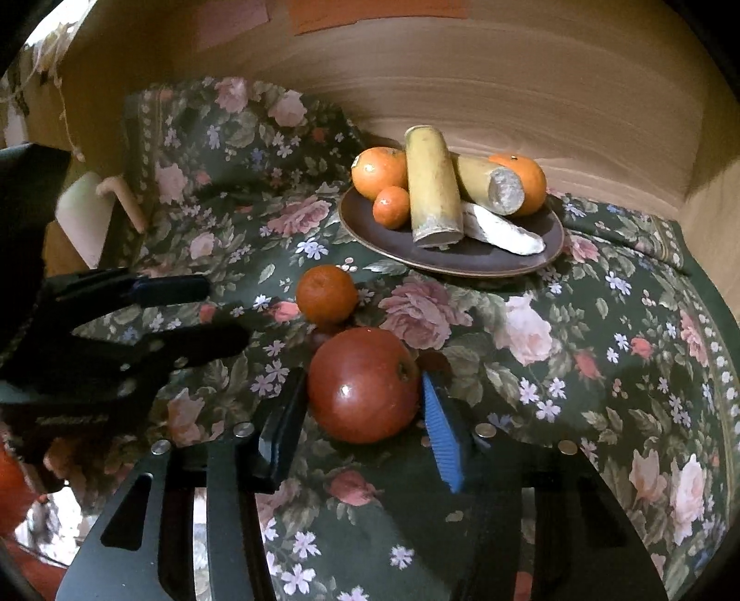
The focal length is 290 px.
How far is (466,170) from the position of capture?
187 mm

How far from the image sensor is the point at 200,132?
24.4 cm

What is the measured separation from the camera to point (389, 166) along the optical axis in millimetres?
218

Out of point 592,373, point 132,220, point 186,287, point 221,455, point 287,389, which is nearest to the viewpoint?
point 221,455

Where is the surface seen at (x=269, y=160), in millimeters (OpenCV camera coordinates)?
(-102, -160, 273)

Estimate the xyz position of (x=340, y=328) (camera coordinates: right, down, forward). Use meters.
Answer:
(-0.014, 0.014, 0.175)

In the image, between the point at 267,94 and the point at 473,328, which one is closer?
the point at 473,328

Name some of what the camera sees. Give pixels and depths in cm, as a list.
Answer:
- loose mandarin [326, 294]: 15.9 cm
- plate [548, 243]: 18.4 cm

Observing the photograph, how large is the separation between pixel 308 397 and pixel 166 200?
0.34 m

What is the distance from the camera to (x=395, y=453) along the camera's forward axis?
4.64 inches

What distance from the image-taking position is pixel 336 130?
0.29 metres

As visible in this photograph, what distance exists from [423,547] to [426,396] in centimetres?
6.8

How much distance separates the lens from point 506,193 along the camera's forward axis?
0.17 meters

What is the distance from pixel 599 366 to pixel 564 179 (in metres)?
0.24

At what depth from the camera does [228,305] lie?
19.9 centimetres

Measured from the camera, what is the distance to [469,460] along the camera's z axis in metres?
0.07

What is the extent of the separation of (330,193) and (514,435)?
27.2 centimetres

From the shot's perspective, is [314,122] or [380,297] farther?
[314,122]
